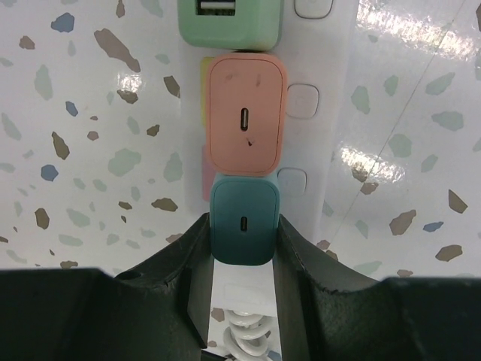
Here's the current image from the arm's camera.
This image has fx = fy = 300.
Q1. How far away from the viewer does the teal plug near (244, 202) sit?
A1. 115 mm

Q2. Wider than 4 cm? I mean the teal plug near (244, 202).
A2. No

